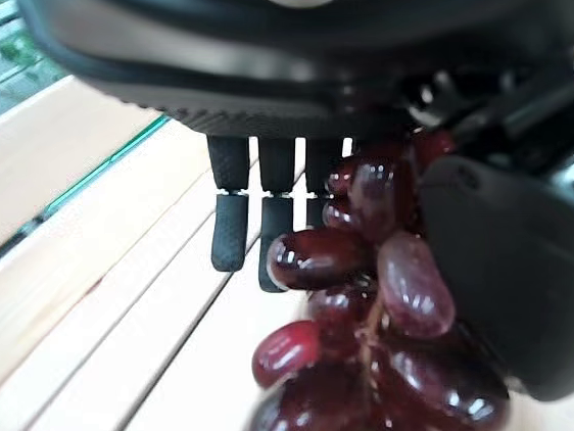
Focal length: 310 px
Which of the spot at (x=382, y=124) and the spot at (x=182, y=315) is at the greater distance from the camera? Return JSON.
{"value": "spot at (x=182, y=315)"}

Which of the spot at (x=372, y=192) and the spot at (x=38, y=244) is at the greater distance from the camera? Return JSON.
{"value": "spot at (x=38, y=244)"}

Which of the spot at (x=236, y=259) and the spot at (x=352, y=351) is at the greater distance from the camera? Return JSON.
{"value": "spot at (x=236, y=259)"}

Is the spot at (x=226, y=228) out past 0.06 m from the camera? Return JSON.
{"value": true}

The spot at (x=182, y=315) from the spot at (x=372, y=192), distance? I need it in m. No need to be exact. Return JSON.
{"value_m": 0.20}

